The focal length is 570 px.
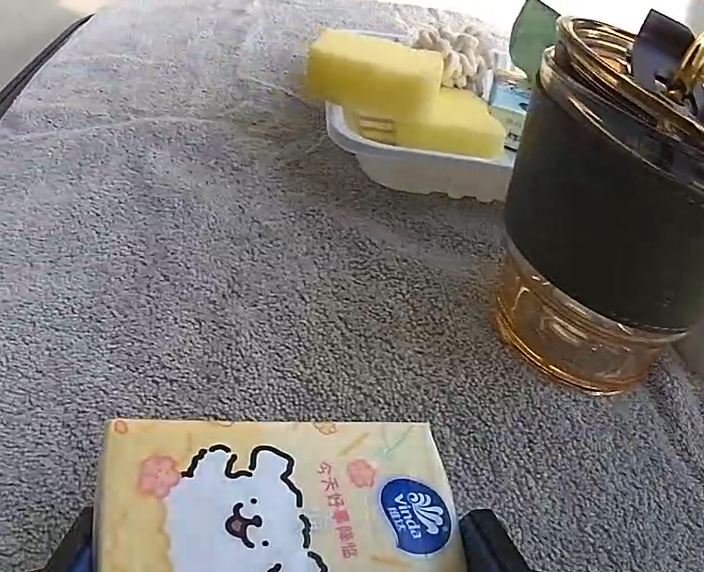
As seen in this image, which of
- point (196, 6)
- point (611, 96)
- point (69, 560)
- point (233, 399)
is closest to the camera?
point (69, 560)

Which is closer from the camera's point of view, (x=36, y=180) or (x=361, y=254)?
(x=361, y=254)

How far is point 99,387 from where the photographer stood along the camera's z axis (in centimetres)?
16.9

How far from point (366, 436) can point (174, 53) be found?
1.285 ft

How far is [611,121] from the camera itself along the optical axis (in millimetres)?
136

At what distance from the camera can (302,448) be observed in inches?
4.40

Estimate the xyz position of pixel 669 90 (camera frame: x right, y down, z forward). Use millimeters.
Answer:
(101, -65, 153)

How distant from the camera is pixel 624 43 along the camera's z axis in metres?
0.168

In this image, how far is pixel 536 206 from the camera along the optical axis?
0.553 ft

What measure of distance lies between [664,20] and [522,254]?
0.105 m

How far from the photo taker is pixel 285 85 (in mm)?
366

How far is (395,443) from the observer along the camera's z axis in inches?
4.66

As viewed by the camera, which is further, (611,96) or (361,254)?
(361,254)

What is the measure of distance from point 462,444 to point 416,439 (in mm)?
58

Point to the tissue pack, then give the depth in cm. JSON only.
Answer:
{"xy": [276, 541], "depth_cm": 9.6}

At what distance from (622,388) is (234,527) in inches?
6.22

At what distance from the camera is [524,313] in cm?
19.5

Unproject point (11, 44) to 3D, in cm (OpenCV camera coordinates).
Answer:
(-44.1, -34.7, 62.4)
